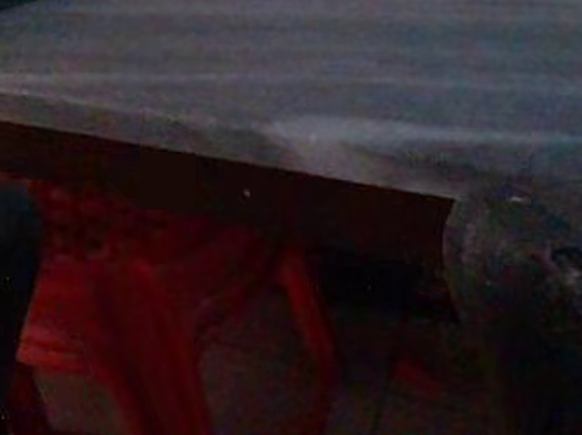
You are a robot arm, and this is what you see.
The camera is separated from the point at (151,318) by 49.0 cm.
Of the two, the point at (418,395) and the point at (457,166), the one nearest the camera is the point at (457,166).
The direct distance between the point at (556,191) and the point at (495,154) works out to 1.6 cm.
